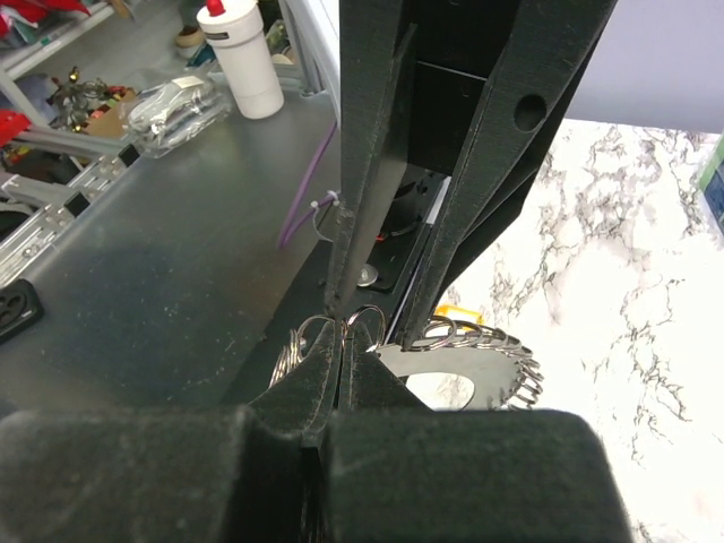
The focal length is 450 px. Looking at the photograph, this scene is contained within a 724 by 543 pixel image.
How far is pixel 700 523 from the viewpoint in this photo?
12.37 inches

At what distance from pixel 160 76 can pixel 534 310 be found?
8.584 feet

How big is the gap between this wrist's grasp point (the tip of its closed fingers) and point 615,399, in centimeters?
32.7

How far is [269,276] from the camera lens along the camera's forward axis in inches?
20.38

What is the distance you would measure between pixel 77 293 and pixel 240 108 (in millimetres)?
376

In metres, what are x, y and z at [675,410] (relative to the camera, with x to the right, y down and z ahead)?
(0.256, 0.112, 0.362)

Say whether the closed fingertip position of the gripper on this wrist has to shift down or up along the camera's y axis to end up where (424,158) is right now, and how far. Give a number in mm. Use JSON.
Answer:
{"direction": "up", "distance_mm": 66}

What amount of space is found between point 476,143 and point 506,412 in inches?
4.10

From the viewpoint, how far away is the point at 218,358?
461 millimetres

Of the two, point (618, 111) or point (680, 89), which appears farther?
point (618, 111)

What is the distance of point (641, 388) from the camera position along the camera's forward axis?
0.38 metres

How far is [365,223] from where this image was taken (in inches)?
5.68

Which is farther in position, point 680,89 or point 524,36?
point 680,89

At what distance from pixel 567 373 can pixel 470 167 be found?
330 mm

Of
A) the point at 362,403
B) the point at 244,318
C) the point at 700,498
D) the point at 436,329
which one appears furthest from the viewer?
the point at 244,318

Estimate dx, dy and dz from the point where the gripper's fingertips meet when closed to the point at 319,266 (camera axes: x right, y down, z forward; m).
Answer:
(-0.046, -0.028, 0.366)

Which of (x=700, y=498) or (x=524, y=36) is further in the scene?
(x=700, y=498)

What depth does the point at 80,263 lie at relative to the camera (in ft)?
1.93

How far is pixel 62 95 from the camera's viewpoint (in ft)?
5.91

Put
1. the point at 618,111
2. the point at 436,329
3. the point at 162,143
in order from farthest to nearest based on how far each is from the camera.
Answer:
the point at 162,143
the point at 618,111
the point at 436,329

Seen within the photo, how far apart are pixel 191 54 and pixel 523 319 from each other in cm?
269.0

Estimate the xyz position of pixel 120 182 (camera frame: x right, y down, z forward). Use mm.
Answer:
(-380, -142, 685)

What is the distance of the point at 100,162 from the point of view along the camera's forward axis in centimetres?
71.4

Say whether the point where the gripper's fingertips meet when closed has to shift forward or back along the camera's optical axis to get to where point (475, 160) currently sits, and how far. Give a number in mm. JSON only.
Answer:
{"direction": "back", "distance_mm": 23}

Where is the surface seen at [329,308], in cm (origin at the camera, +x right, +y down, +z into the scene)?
(-1.2, 1.2, 15.1)

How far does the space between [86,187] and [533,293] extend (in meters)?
0.67

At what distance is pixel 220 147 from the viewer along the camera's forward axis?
0.70 metres
